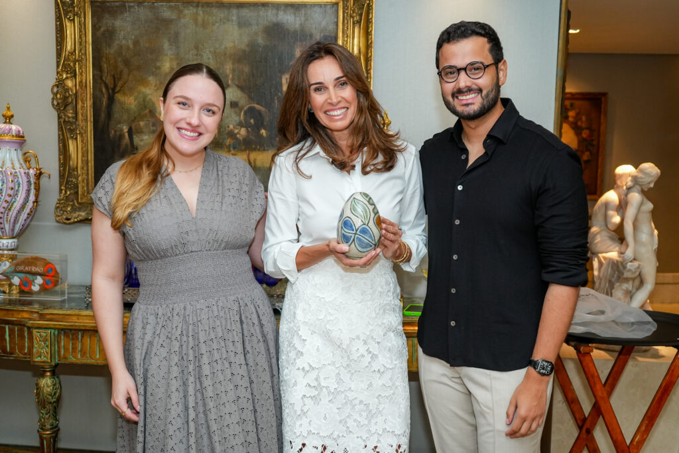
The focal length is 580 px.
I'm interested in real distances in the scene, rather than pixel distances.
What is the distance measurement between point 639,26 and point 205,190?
5.28 meters

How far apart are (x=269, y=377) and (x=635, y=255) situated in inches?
95.0

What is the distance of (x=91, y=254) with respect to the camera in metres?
2.90

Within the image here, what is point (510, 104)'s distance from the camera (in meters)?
1.64

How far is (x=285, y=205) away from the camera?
5.74ft

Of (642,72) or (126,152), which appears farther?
(642,72)

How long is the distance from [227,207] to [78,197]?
1457mm

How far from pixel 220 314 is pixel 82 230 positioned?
158cm

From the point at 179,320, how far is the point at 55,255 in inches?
49.2

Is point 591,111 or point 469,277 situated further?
point 591,111

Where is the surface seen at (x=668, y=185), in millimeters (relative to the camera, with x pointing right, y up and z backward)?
(3869, 484, -6785)

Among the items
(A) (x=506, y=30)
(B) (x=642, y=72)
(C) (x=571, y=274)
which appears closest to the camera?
(C) (x=571, y=274)

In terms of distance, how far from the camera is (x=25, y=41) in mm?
2846

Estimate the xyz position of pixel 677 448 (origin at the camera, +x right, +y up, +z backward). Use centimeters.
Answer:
(155, -101, -264)

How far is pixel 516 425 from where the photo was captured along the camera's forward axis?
153cm

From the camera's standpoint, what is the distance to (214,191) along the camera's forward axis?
1722 mm

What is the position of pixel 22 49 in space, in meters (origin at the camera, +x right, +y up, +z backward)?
(-1.57, 0.88, -2.85)

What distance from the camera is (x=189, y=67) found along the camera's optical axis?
1.68 m

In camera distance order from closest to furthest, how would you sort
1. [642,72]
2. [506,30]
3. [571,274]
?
1. [571,274]
2. [506,30]
3. [642,72]

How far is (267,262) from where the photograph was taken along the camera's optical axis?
1741 mm

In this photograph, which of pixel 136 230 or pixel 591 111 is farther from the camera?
pixel 591 111

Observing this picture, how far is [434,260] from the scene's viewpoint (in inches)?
67.7

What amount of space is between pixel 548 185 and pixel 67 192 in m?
2.30
